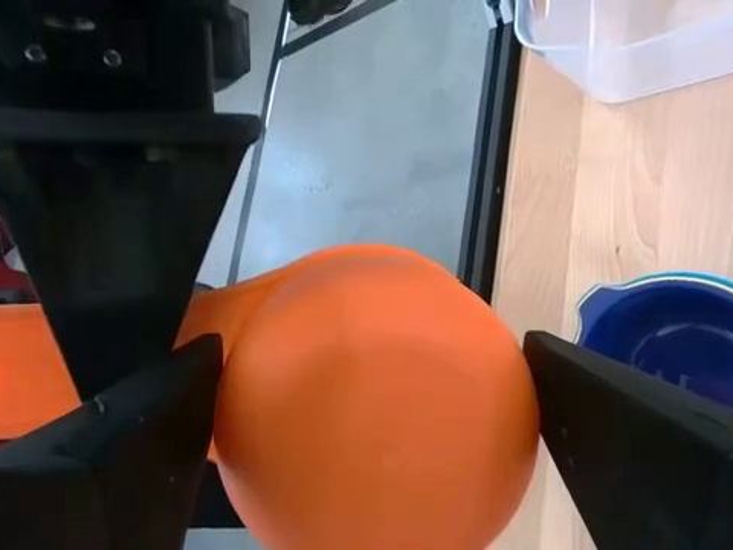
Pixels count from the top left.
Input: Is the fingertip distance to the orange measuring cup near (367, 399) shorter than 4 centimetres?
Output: yes
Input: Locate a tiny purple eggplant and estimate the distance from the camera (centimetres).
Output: not in frame
